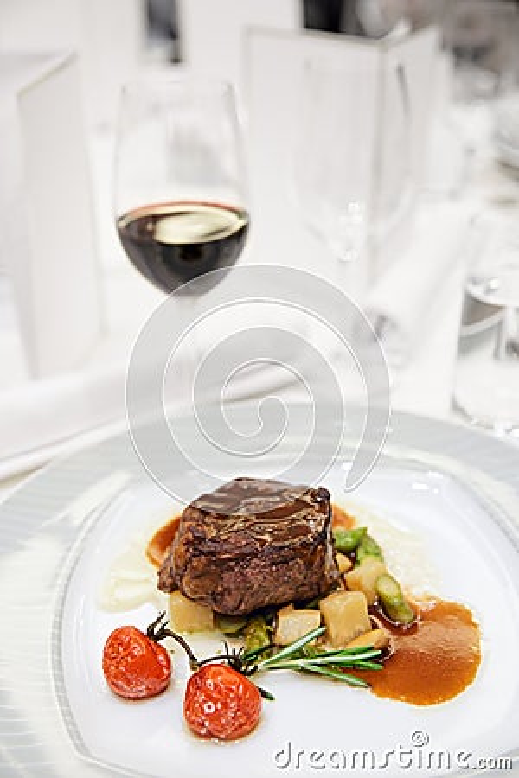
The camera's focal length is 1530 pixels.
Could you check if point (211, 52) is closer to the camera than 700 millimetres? no
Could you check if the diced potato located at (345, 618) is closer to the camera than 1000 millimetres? yes
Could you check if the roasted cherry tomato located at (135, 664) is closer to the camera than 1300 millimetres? yes
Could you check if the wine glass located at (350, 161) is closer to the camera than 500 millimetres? no
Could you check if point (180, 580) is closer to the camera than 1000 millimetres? yes
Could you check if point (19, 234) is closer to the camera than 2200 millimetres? yes
